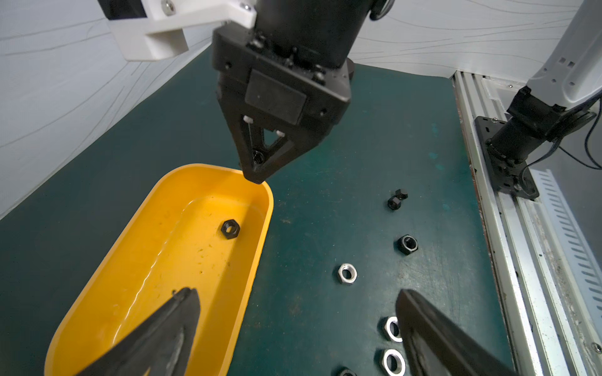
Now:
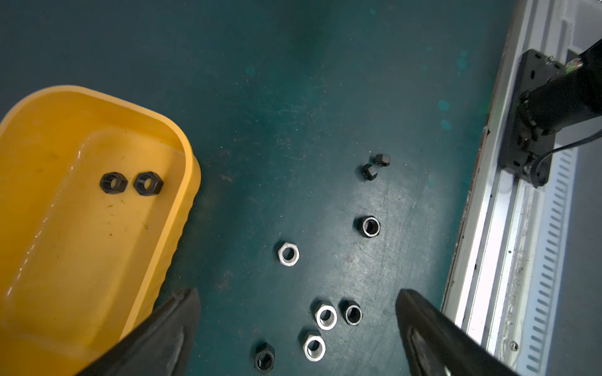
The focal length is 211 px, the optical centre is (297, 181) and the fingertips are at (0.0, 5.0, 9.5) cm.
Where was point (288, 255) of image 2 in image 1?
[347, 275]
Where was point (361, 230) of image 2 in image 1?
[402, 247]
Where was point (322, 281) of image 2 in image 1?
[382, 298]
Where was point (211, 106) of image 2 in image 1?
[269, 175]
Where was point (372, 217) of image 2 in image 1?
[408, 235]
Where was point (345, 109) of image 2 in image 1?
[363, 166]
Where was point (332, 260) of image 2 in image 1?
[385, 277]
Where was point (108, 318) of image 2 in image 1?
[199, 348]
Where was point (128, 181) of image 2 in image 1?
[214, 230]
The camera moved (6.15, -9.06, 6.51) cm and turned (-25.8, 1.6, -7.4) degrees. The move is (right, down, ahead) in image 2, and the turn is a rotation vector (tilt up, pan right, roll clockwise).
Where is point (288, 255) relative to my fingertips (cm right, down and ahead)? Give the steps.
Match in image 1: (347, 275)
Lens distortion: small
Without the rotation = (347, 275) rotated by (25.8, -1.6, 7.4) degrees = (331, 179)
Disparity in y = 179 - 255 = -76 px
Pixels from centre = 179 - 181 = -2 px
Depth = (focal length * move down - pixels from centre * move ahead) / disparity = (211 * (-9.06) - (-2) * 6.51) / (-76) = (-1911.66 - (-13.02)) / (-76) = -1898.64 / (-76) = 25.0 cm
Right of the camera ~ -1.1 cm
Down from the camera ~ 8.2 cm
Offset = (right, down, depth) - fingertips = (-1.1, 8.2, 25.0) - (0.0, 5.0, 9.5) = (-1.1, 3.2, 15.5) cm
Between the fingers? no
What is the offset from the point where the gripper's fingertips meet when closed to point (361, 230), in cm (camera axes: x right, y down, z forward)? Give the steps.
Match in image 1: (402, 247)
Lens distortion: small
Without the rotation = (402, 247) rotated by (25.8, -1.6, 7.4) degrees = (387, 162)
Disparity in y = 162 - 230 = -68 px
Pixels from centre = 162 - 181 = -19 px
Depth = (focal length * move down - pixels from centre * move ahead) / disparity = (211 * (-9.06) - (-19) * 6.51) / (-68) = (-1911.66 - (-123.69)) / (-68) = -1787.97 / (-68) = 26.3 cm
Right of the camera ~ 8.0 cm
Down from the camera ~ 5.7 cm
Offset = (right, down, depth) - fingertips = (8.0, 5.7, 26.3) - (0.0, 5.0, 9.5) = (8.0, 0.7, 16.8) cm
Between the fingers? no
